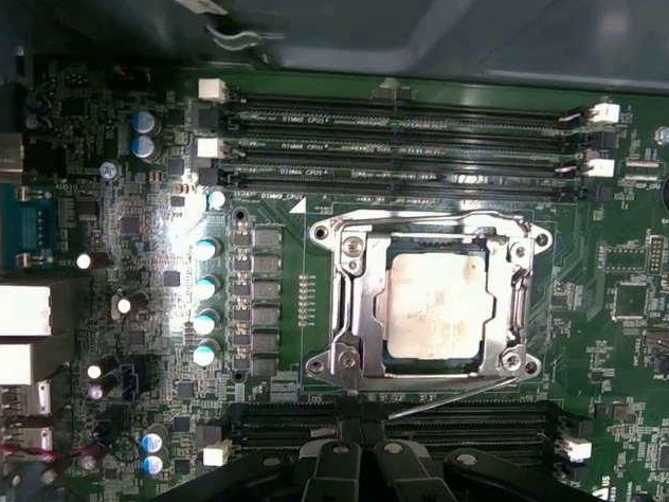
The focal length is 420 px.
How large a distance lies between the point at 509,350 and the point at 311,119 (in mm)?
127

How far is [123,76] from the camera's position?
0.484ft

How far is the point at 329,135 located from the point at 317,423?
0.389 feet

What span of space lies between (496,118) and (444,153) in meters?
0.03

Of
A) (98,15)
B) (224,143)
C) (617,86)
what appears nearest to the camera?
(98,15)

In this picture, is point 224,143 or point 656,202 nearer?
point 224,143

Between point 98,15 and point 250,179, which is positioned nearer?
point 98,15

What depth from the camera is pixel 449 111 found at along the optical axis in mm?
171

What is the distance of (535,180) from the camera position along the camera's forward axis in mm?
176

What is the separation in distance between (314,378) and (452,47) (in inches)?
5.42

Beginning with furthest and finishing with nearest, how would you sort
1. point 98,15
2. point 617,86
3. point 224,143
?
point 617,86 > point 224,143 > point 98,15

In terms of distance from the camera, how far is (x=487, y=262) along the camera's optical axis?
173mm

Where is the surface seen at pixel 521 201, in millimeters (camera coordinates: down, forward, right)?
(-21, 177, 79)

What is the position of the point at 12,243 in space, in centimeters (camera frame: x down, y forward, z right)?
(-0.3, 15.3, -11.9)

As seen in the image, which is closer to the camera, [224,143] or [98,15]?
[98,15]

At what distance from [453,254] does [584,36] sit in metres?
0.09

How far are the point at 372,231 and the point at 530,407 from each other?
0.348ft

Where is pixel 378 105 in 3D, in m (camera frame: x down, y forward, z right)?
(-0.058, 0.168, 0.018)

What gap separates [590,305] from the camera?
186 millimetres

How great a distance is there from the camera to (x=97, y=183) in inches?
6.42

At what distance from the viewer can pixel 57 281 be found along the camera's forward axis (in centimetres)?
14.4

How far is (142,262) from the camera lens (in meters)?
0.17

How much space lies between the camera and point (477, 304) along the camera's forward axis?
0.567 feet
